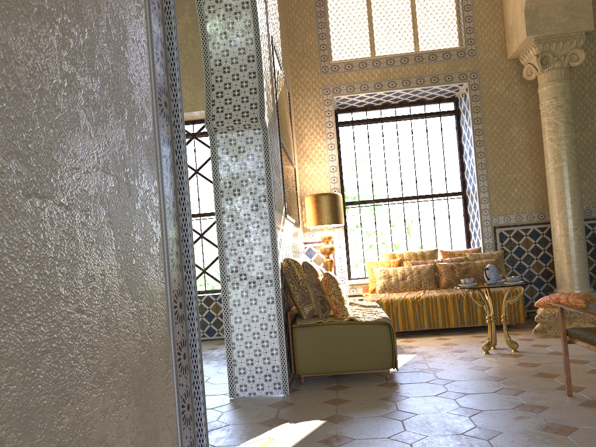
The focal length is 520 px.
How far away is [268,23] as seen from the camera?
293 inches

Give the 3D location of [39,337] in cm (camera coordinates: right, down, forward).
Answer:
(-65, 29, 129)

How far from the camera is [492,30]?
1098cm

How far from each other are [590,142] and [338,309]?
7.43 meters

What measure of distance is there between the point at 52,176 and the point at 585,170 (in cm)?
1130

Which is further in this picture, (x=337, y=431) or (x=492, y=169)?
(x=492, y=169)

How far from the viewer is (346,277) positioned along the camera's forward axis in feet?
35.6

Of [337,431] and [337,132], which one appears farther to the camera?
[337,132]

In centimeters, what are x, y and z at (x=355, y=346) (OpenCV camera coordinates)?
(70, 148, 620)

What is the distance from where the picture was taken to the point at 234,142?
6.13 meters

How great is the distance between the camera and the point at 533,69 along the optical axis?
33.8ft

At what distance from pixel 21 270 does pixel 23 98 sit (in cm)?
44

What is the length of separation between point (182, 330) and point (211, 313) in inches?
350

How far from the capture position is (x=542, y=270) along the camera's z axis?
10.5 m

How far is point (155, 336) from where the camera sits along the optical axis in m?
2.06

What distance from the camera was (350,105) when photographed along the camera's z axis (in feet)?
39.0

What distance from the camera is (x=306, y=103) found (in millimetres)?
11206

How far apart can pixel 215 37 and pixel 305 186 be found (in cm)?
521

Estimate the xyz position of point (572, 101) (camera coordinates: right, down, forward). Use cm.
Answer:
(517, -229, 991)

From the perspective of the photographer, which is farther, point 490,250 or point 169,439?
point 490,250

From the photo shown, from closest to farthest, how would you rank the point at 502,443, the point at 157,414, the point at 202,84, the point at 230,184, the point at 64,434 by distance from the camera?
the point at 64,434 < the point at 157,414 < the point at 502,443 < the point at 230,184 < the point at 202,84

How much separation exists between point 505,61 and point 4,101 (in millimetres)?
11284

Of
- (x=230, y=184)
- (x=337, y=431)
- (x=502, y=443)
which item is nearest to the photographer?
(x=502, y=443)
